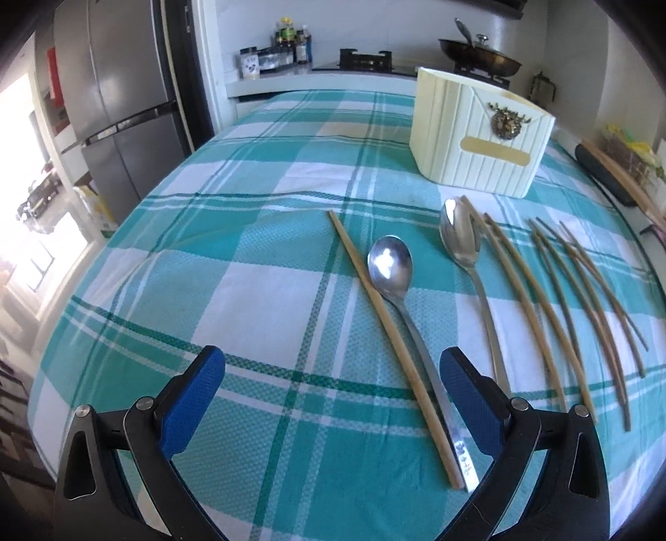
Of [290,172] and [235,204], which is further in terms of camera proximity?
[290,172]

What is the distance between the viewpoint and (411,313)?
0.169 metres

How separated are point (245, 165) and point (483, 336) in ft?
1.074

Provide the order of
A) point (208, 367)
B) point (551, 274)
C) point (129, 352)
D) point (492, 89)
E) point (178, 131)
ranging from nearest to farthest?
point (208, 367), point (129, 352), point (551, 274), point (492, 89), point (178, 131)

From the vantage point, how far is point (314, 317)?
16.9cm

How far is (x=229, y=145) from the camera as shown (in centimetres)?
36.0

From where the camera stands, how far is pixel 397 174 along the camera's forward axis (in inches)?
11.05

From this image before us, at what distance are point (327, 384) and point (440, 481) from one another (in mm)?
90

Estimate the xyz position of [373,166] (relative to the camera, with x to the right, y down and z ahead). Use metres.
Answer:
(0.052, -0.133, 0.293)

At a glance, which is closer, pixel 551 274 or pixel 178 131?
pixel 551 274

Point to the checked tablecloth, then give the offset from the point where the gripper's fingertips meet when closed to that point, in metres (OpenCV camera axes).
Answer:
[250, 258], offset (-0.065, -0.049, 0.072)

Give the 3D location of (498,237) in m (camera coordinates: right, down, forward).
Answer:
(0.166, -0.038, 0.214)

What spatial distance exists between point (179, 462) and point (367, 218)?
0.242m

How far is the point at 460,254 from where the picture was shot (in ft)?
0.633

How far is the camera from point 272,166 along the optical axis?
299mm

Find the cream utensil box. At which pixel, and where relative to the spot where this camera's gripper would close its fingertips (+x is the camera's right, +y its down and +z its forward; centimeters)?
(479, 137), offset (15.9, -18.2, 8.3)

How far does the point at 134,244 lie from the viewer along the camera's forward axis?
0.727 ft

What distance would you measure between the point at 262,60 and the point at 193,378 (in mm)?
920

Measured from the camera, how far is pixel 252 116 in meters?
0.463
